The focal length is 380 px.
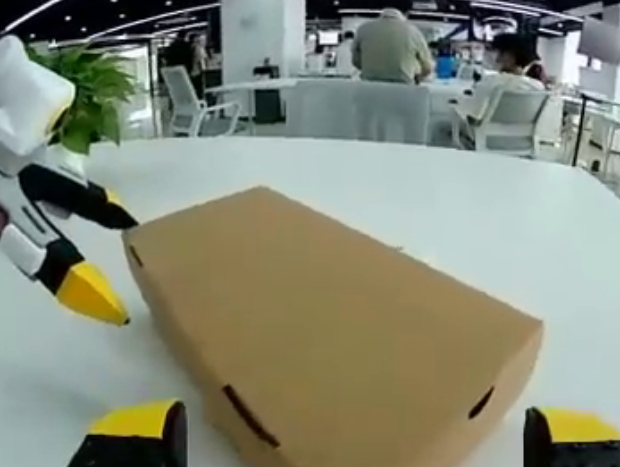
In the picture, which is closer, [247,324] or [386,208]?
[247,324]

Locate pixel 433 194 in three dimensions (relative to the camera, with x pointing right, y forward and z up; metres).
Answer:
(0.211, 0.621, 0.068)

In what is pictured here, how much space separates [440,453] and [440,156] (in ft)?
2.631

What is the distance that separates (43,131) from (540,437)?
310 millimetres

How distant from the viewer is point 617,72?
4.079 metres

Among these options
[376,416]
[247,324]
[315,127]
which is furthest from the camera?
[315,127]

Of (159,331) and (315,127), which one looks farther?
(315,127)

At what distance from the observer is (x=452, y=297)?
8.12 inches

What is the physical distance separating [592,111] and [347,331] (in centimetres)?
388.7

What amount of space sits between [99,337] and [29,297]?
0.521 feet

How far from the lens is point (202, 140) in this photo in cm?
106.0

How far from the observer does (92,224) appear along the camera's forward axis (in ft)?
1.831

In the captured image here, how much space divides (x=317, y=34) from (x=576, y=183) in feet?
19.550

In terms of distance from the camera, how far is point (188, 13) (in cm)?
552.0

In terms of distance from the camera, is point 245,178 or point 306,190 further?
point 245,178

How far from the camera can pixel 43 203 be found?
0.261 metres

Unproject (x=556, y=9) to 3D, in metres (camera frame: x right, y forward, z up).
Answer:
(4.367, 4.859, 4.152)

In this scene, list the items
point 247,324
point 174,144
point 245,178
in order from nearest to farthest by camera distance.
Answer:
point 247,324, point 245,178, point 174,144

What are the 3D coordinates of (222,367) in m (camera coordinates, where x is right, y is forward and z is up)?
(-0.042, 0.166, -0.062)

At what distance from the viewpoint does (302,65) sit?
17.685 ft

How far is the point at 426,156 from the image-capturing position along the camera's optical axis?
844 mm

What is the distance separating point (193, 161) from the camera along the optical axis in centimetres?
84.7

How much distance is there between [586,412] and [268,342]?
0.821 ft
